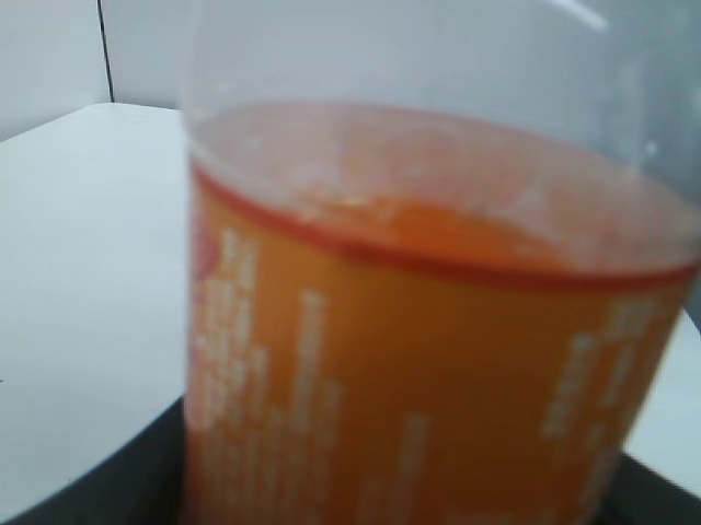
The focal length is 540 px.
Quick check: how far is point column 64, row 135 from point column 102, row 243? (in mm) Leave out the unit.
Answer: 246
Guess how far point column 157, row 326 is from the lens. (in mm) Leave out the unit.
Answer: 315
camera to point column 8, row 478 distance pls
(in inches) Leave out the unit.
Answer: 8.9
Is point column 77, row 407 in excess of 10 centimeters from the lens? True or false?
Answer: True
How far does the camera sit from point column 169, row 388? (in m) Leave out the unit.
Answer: 0.274
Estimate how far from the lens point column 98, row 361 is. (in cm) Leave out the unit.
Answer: 28.9
